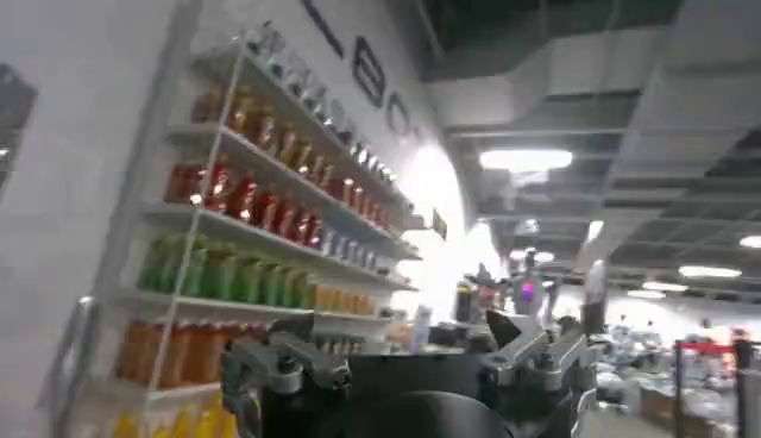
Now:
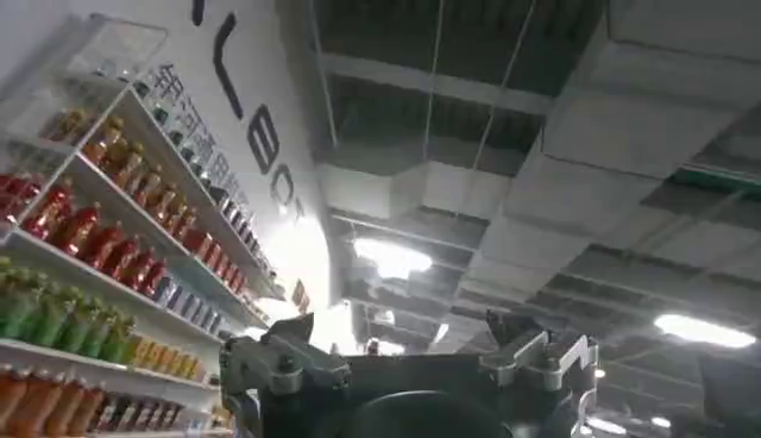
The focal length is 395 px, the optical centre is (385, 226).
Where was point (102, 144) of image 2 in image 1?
[239, 115]
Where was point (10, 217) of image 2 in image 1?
[193, 200]
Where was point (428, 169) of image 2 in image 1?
[551, 50]
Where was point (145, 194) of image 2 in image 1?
[286, 153]
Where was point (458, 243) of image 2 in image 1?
[602, 127]
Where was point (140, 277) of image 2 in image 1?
[303, 232]
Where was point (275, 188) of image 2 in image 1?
[391, 121]
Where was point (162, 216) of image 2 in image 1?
[304, 171]
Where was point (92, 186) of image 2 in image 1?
[242, 156]
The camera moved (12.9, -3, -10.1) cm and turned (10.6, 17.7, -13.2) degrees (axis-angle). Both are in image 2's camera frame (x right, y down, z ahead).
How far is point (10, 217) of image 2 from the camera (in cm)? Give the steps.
Match in image 1: (193, 200)
Lens distortion: small
With the camera's turn undone = (193, 200) rotated by (-10.6, -17.7, 13.2) degrees = (17, 206)
Shift in y = 206 - 217 = -11 px
Pixels from centre = 206 - 226 = -20 px
Depth = (focal length · move down - pixels from centre · move ahead) / shift = (395 · (-3) - (-20) · (-10.1)) / (-11) = (-1185 - 202) / (-11) = -1387 / (-11) = 126.1 cm
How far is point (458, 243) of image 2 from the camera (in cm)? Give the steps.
Match in image 1: (602, 127)
Lens distortion: small
With the camera's turn undone = (602, 127) rotated by (-10.6, -17.7, 13.2) degrees = (467, 241)
Shift in x = 467 - 458 = 9 px, too small to triangulate
Depth by eye ≈ 578.5 cm
